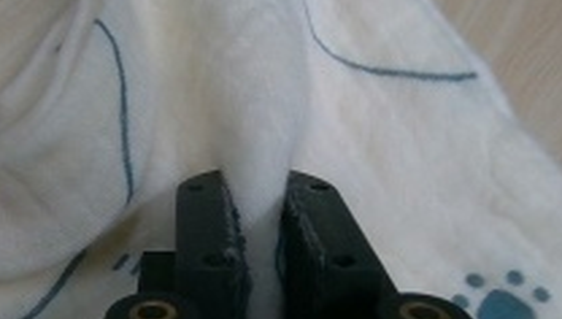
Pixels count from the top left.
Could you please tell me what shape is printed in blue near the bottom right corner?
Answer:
A paw print
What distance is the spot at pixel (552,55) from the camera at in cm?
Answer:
16.6 cm
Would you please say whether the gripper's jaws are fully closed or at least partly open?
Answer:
Partly open
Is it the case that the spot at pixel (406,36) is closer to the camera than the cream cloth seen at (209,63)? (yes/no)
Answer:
no
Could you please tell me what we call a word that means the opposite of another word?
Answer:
A word that means the opposite of another word is called an antonym.
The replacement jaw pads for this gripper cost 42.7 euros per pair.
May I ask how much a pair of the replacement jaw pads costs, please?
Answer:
A pair of the replacement jaw pads costs 42.7 euros.
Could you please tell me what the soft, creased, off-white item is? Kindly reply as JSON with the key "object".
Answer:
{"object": "cloth"}
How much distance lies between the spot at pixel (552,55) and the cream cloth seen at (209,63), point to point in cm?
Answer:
11.1 cm
